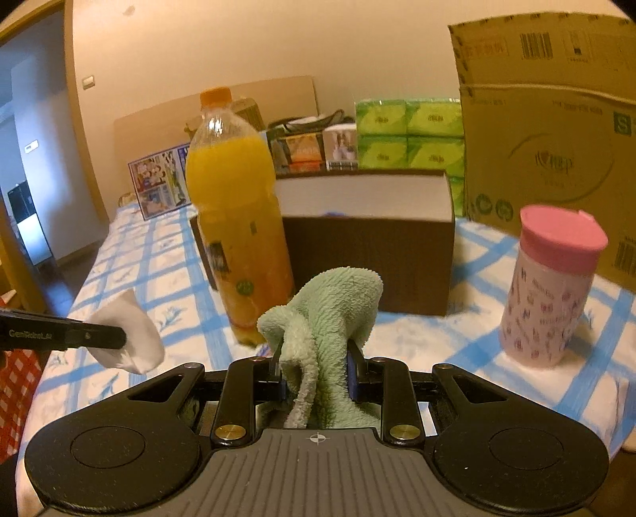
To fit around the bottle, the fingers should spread 0.083 meters.
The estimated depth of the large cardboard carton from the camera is 0.305 meters.
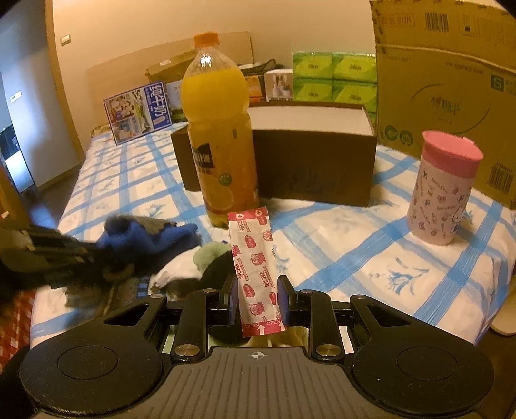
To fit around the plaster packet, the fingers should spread 0.024 meters.
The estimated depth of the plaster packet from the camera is 0.141 meters.
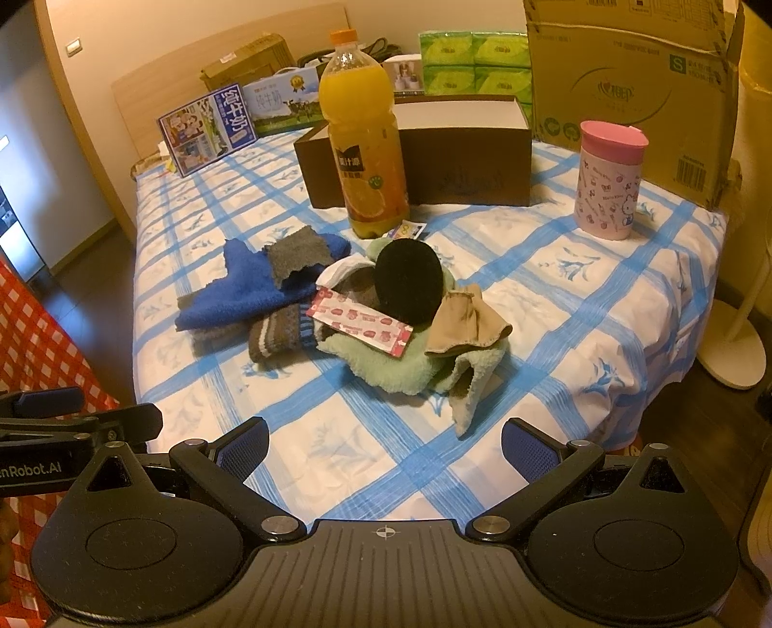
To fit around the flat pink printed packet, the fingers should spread 0.029 meters.
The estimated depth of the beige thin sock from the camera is 0.263 meters.
